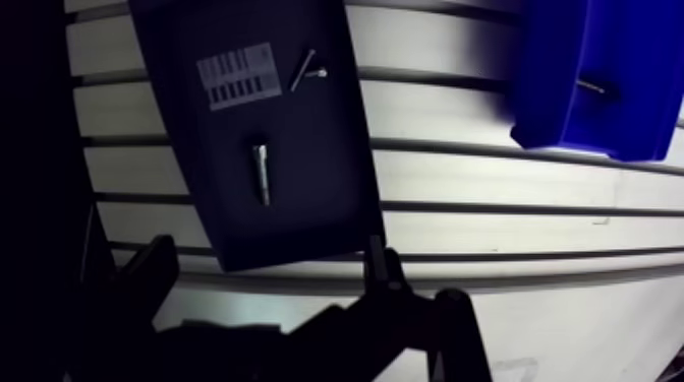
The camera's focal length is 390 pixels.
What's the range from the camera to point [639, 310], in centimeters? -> 36.5 centimeters.
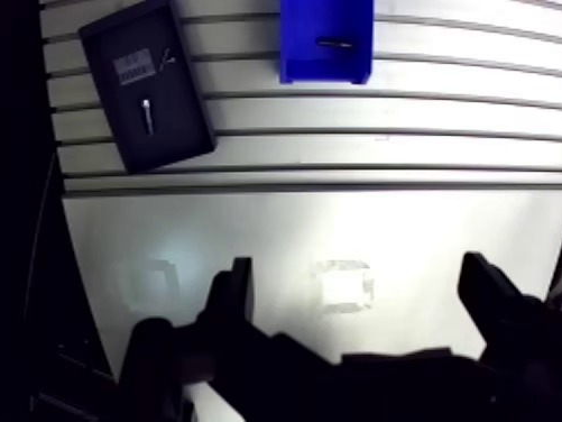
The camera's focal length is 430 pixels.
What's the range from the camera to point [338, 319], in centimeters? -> 66.4 centimeters.
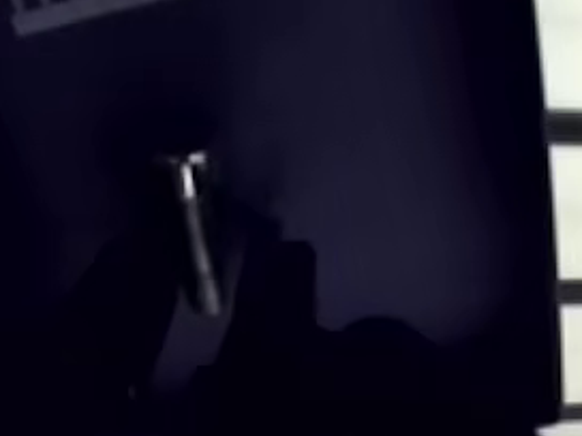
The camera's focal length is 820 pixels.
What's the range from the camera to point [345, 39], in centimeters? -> 16.1 centimeters.
